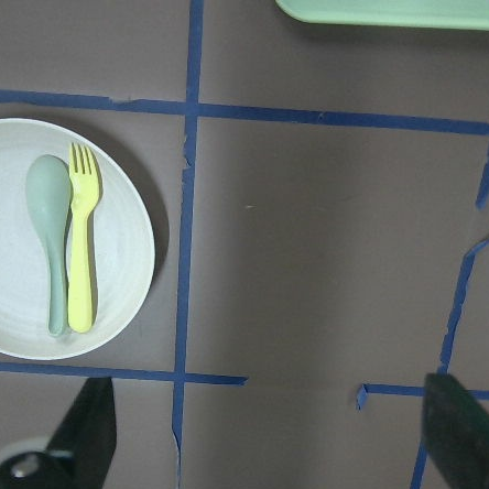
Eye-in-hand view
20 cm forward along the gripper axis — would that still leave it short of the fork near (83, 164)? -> Yes
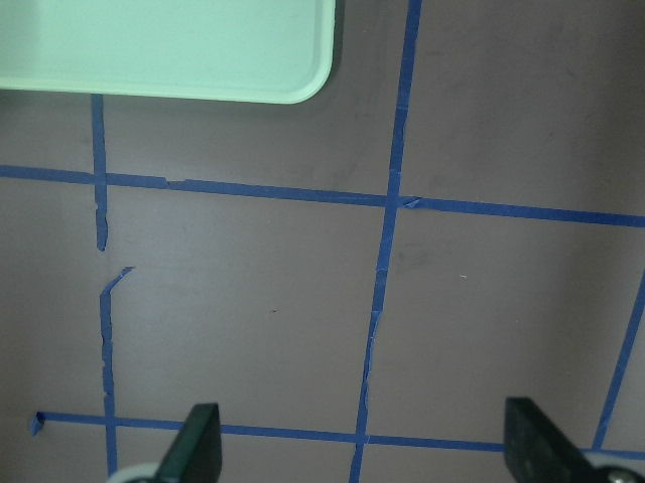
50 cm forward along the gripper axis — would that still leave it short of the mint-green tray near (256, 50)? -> No
